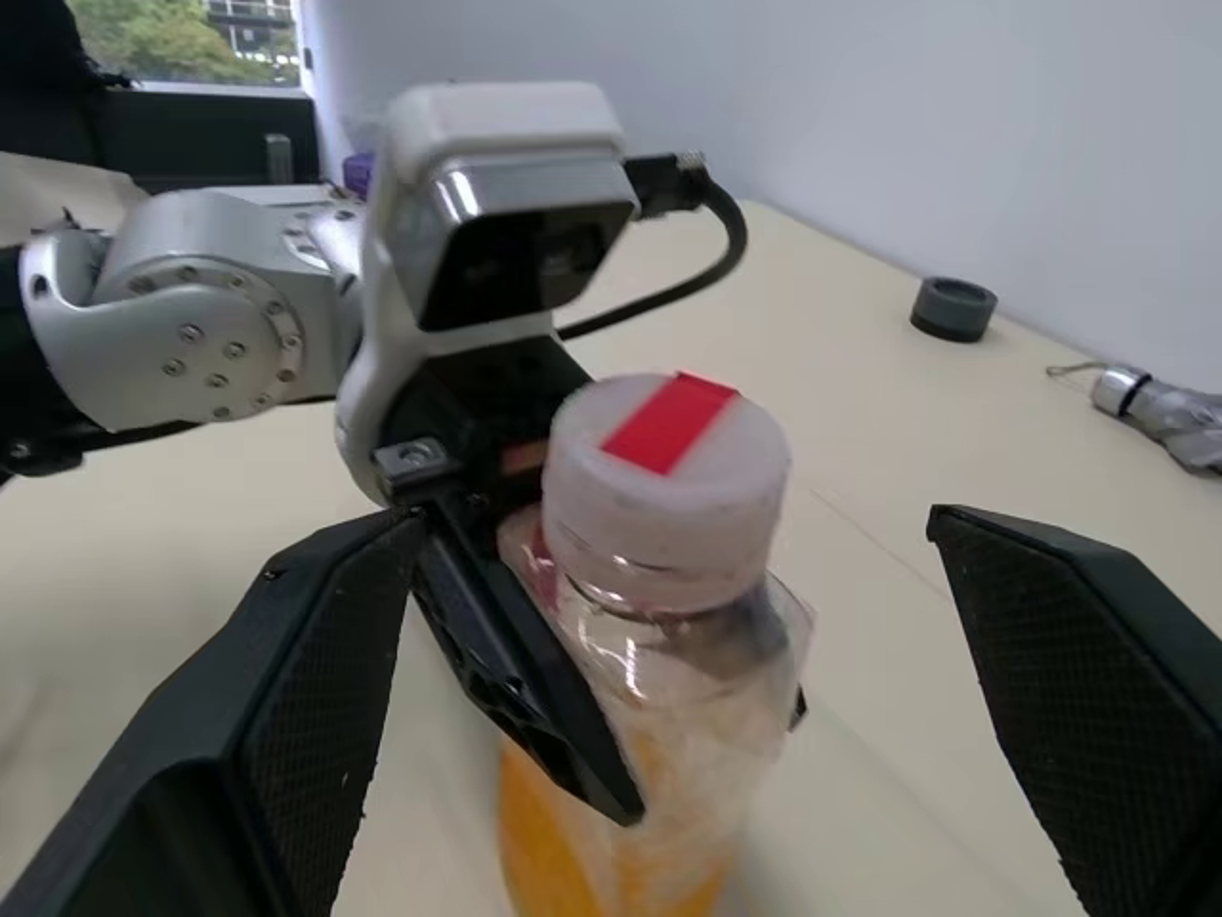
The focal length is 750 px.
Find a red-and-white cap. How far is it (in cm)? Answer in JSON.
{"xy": [667, 461], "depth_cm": 11.6}
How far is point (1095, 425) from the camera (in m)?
0.545
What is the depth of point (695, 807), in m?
0.137
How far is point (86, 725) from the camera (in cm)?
25.8
